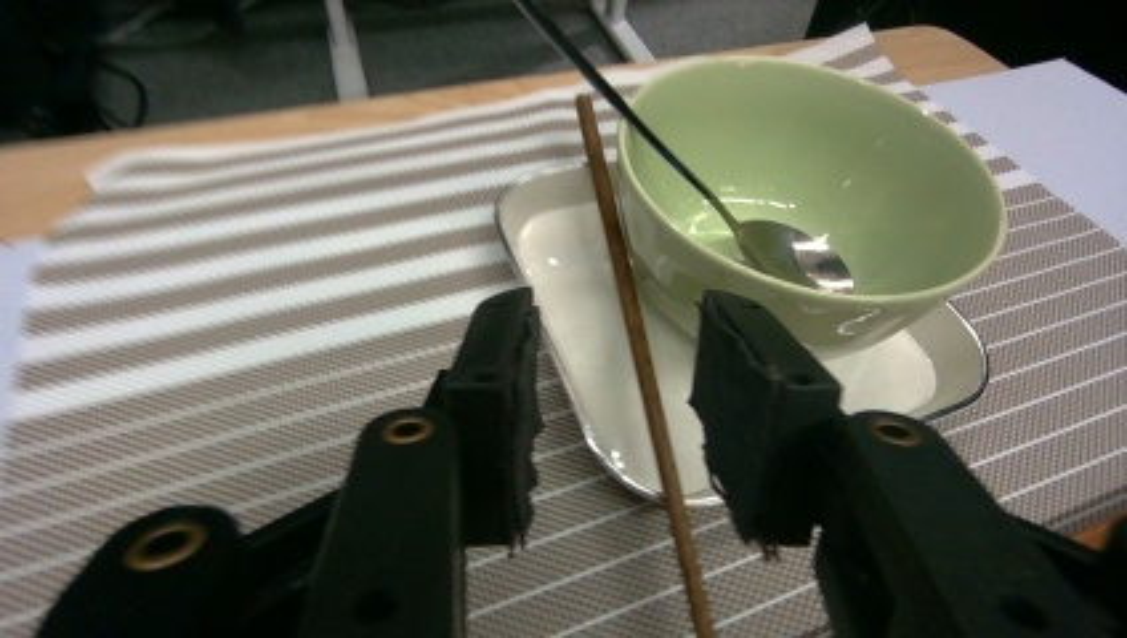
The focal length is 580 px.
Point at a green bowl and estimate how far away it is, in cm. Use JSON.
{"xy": [819, 152], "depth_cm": 22.6}
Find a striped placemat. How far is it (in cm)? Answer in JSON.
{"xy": [264, 280], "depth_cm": 22.2}
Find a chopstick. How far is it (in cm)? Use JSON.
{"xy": [594, 139], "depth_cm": 24.1}
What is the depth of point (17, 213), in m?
0.241
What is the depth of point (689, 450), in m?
0.191
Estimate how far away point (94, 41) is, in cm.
135.7
